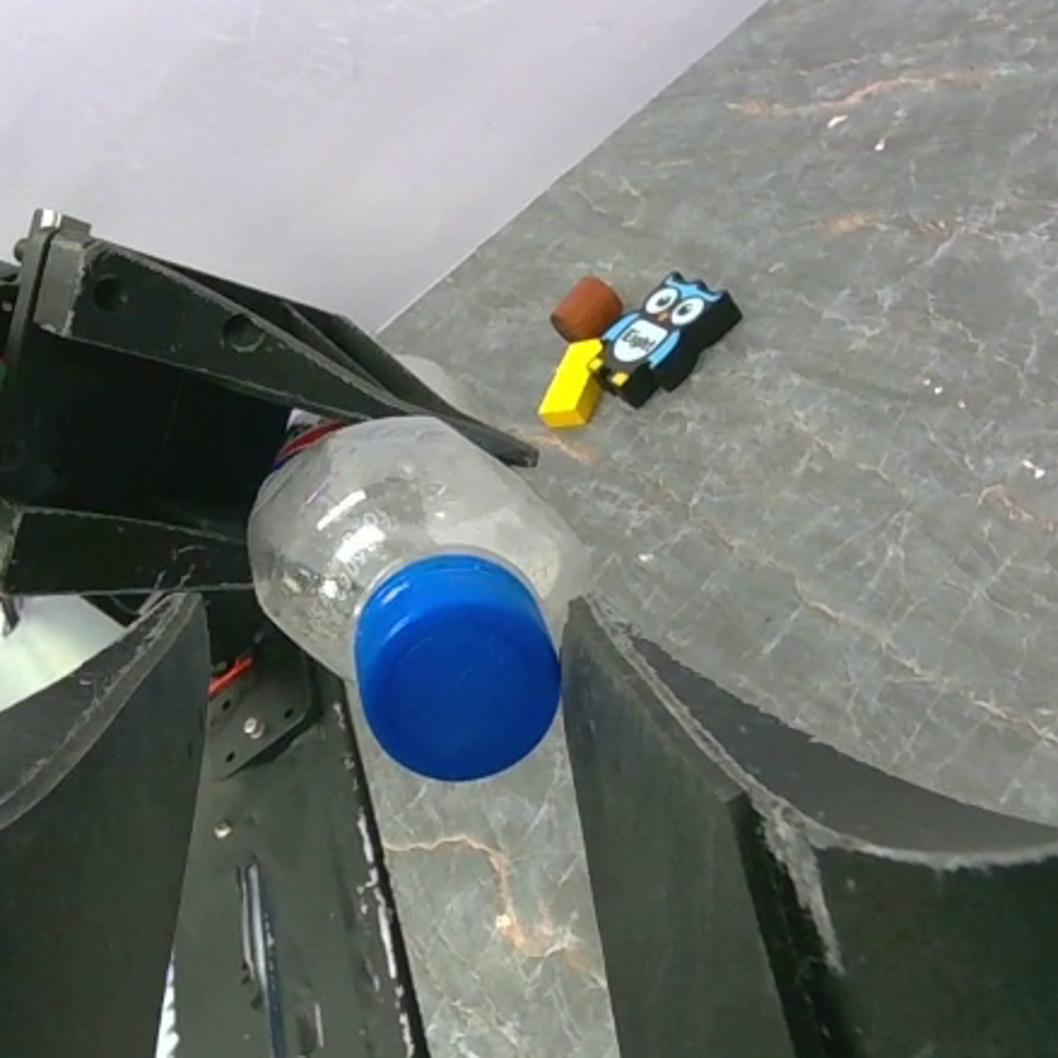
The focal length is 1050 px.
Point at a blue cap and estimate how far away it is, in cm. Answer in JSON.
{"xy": [461, 676], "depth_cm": 14.9}
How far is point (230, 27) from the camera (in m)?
0.72
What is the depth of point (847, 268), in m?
0.48
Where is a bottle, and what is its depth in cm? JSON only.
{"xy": [473, 586], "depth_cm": 15.1}
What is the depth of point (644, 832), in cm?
10.0
